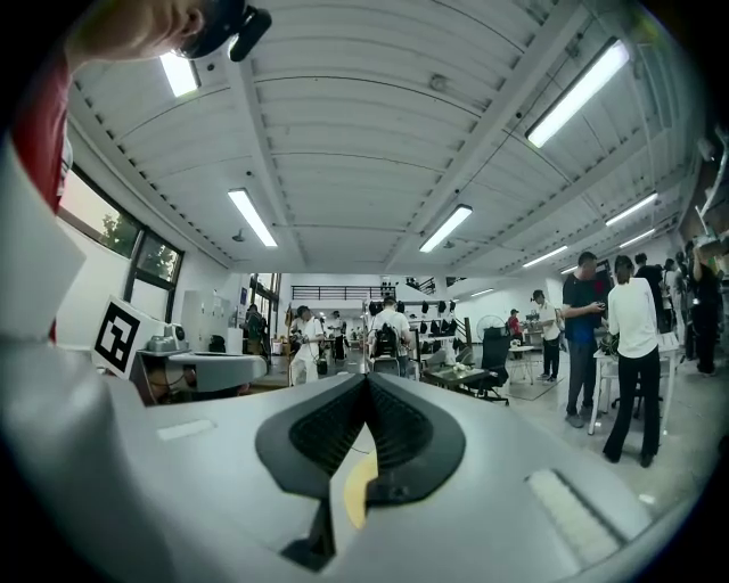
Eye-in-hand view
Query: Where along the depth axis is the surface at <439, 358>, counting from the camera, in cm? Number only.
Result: 287.3
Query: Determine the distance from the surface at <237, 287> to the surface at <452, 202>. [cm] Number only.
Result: 515.4
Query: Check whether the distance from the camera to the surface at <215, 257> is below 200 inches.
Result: yes
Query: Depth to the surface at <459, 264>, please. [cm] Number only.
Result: 388.8
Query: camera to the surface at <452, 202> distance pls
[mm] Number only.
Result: 2047
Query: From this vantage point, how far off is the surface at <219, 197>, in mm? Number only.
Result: 1655
